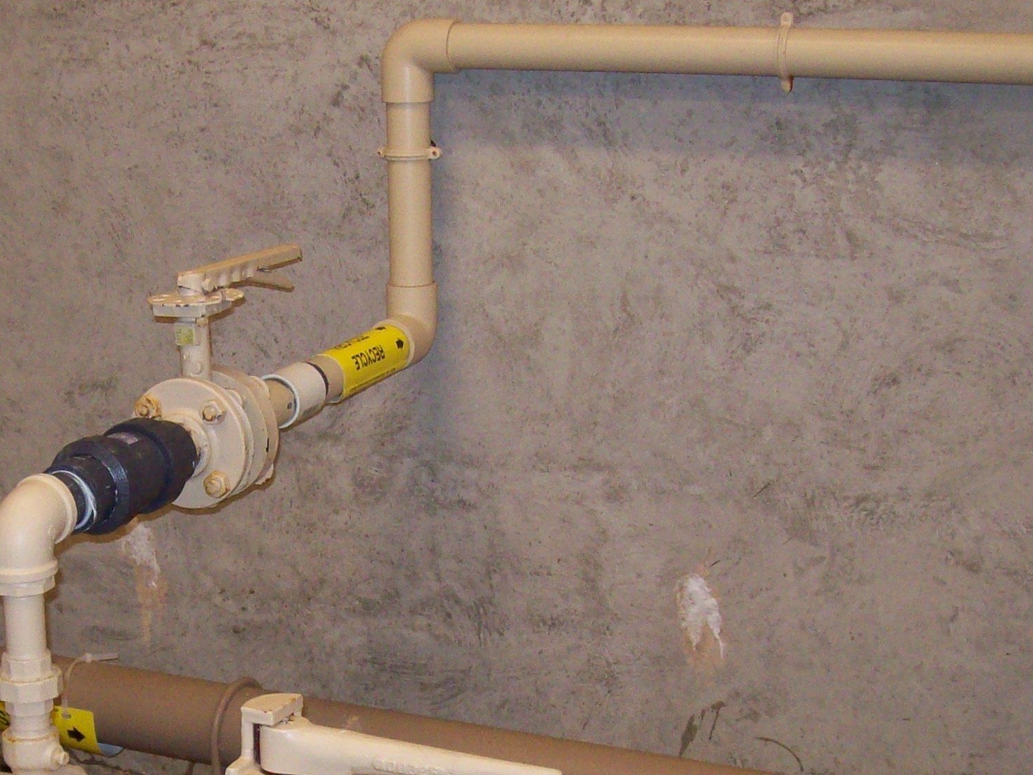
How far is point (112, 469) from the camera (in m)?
2.127
